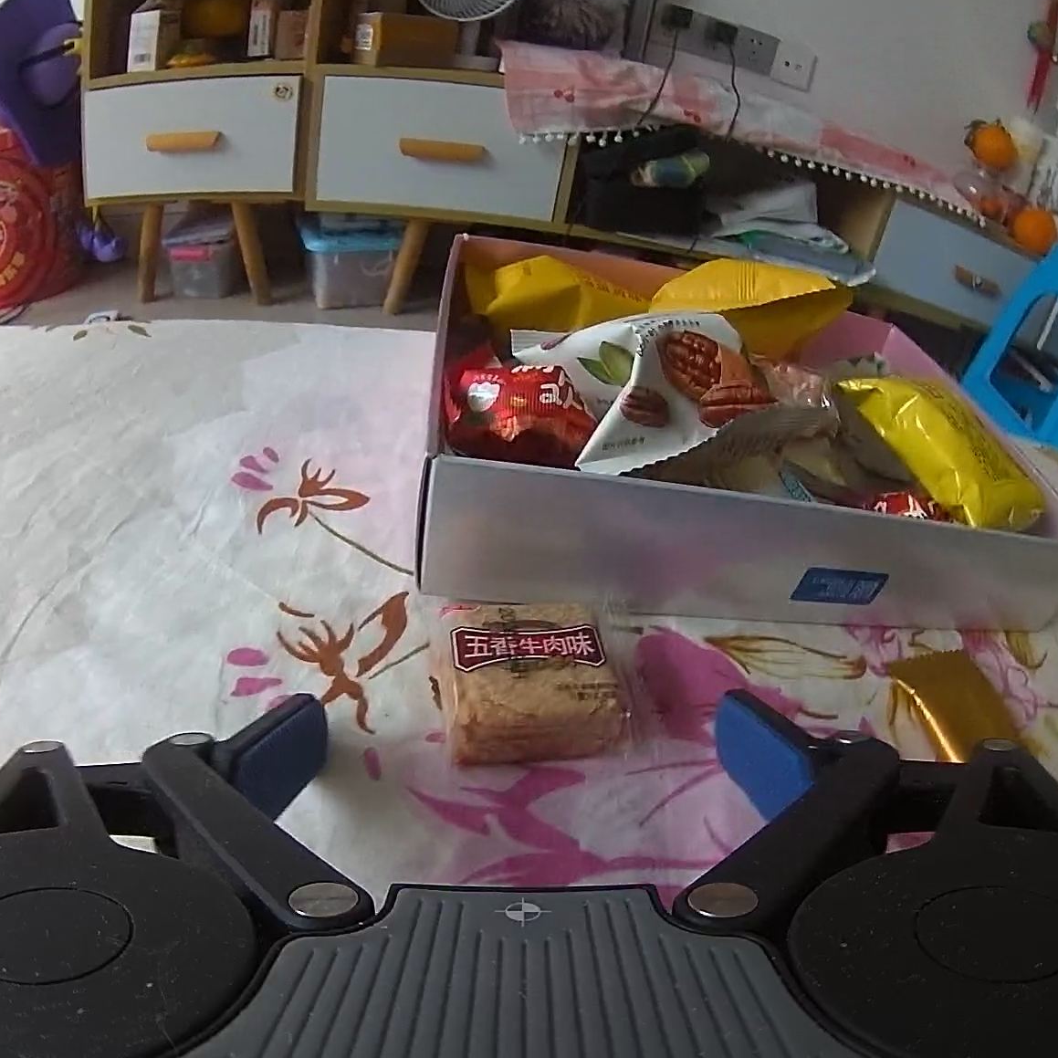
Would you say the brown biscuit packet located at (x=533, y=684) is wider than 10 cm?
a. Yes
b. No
b

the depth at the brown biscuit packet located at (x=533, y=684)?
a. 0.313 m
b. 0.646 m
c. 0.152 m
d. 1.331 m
c

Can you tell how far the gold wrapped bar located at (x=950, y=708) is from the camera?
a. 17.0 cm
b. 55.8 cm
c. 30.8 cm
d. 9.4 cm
a

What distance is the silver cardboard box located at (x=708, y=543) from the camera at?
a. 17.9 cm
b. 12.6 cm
a

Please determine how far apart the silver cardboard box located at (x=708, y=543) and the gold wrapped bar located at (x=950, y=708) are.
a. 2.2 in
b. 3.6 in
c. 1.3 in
b

